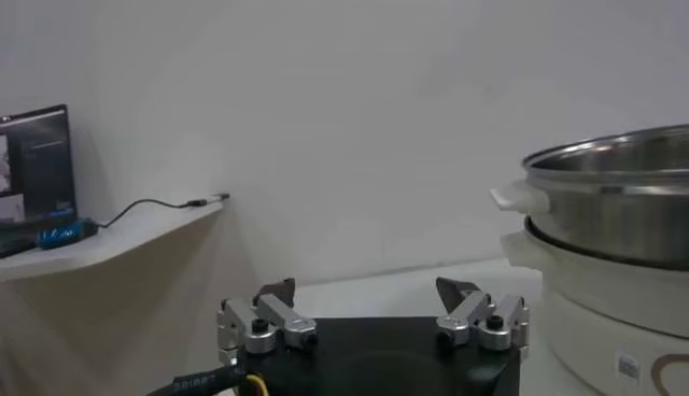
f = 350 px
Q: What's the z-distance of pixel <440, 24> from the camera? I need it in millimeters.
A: 634 millimeters
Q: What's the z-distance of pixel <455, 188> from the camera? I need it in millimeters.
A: 682 millimeters
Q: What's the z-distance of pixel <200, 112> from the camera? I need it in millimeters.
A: 725 millimeters
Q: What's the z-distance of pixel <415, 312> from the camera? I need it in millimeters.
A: 552 millimeters
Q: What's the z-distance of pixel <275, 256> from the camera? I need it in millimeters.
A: 758 millimeters
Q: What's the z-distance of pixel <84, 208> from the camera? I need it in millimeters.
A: 802 millimeters
